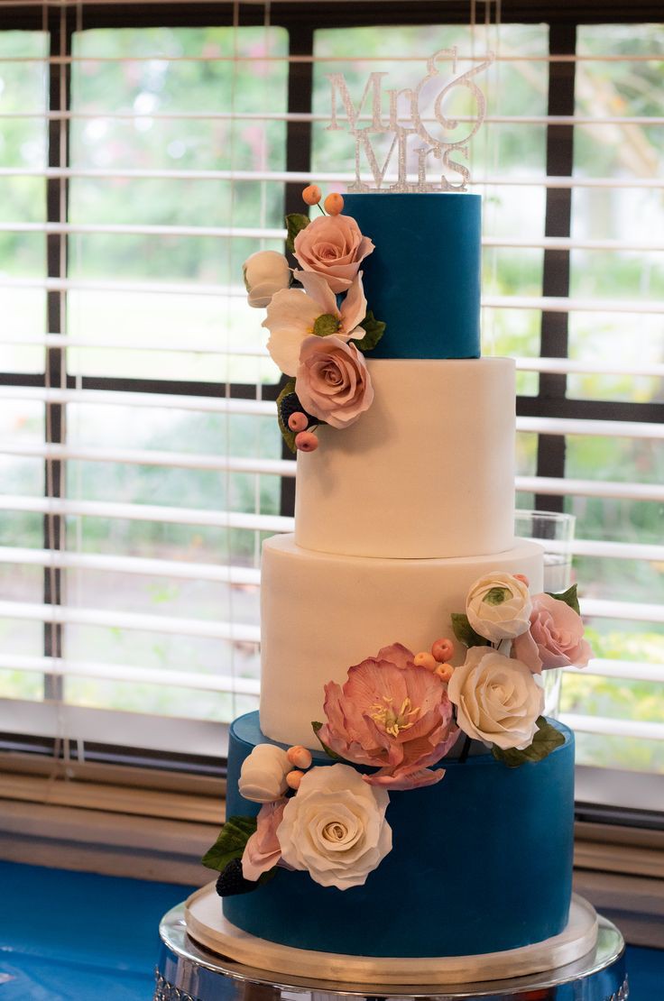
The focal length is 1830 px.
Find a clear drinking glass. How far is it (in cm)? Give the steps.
Position in the image: (553, 573)
Opposite edges: (547, 511), (555, 716)
Size in pixels = √((555 - 547)² + (716 - 511)²) = 205 px
True size ≈ 18.0 cm
Depth = focal length · true size / size in pixels = 1830 · 18.0 / 205 = 160.7 cm
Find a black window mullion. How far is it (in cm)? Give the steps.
Position in the image: (58, 312)
Opposite edges: (53, 698), (58, 12)
Size in pixels = √((58 - 53)² + (698 - 12)²) = 686 px
True size ≈ 71.2 cm
Depth = focal length · true size / size in pixels = 1830 · 71.2 / 686 = 189.9 cm
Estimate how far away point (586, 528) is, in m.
1.79
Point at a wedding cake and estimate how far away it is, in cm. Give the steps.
Position in the image: (397, 619)
Opposite edges: (384, 198), (409, 955)
Size in pixels = √((409 - 384)² + (955 - 198)²) = 757 px
True size ≈ 54.5 cm
Depth = focal length · true size / size in pixels = 1830 · 54.5 / 757 = 131.8 cm
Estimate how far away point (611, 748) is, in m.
1.80
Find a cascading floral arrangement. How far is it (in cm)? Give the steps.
Position in the image: (401, 737)
Opposite edges: (217, 881), (575, 601)
Size in pixels = √((575 - 217)² + (881 - 601)²) = 454 px
True size ≈ 31.5 cm
Depth = focal length · true size / size in pixels = 1830 · 31.5 / 454 = 127.0 cm
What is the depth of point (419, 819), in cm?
129.8
